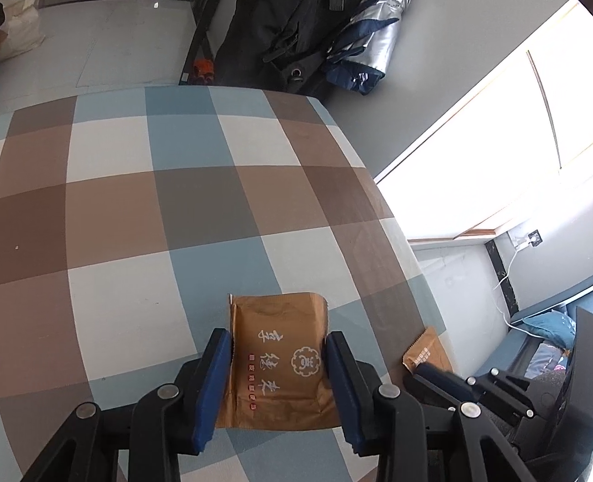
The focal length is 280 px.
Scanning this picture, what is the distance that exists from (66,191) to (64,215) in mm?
19

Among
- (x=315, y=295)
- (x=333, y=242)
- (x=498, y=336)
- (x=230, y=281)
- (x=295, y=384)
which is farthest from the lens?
(x=498, y=336)

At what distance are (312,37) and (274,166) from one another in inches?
9.77

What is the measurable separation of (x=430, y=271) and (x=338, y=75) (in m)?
0.901

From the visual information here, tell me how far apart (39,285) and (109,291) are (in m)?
0.046

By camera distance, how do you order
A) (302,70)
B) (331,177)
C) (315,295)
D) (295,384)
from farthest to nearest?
(302,70) > (331,177) > (315,295) > (295,384)

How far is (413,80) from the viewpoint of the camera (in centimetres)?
31.5

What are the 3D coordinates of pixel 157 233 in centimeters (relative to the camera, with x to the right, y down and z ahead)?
(-8.4, -0.6, 15.7)

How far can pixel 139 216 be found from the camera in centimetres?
15.5

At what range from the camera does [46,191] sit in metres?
0.127

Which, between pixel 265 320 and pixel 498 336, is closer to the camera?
pixel 265 320

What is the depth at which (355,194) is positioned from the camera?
0.266 meters

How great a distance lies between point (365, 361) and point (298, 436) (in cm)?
7.4

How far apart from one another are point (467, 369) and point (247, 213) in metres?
1.138

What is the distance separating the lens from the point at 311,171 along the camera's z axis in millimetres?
250

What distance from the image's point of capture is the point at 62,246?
0.121m

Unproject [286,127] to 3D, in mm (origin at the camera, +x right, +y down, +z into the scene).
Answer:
(-9, -114, 266)

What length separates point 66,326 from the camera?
0.105m

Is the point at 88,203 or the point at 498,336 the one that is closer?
the point at 88,203

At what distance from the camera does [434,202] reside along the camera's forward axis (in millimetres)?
582

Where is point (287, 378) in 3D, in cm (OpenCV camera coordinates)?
(-0.3, 5.6, 10.5)

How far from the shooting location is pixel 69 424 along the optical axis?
0.046 metres

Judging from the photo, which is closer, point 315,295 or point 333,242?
point 315,295
